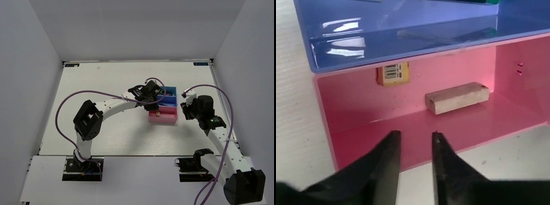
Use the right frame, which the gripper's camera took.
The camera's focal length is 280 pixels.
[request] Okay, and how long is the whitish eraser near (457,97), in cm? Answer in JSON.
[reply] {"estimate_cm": 5.7}
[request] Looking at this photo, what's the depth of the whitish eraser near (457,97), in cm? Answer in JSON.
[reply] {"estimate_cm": 23.5}
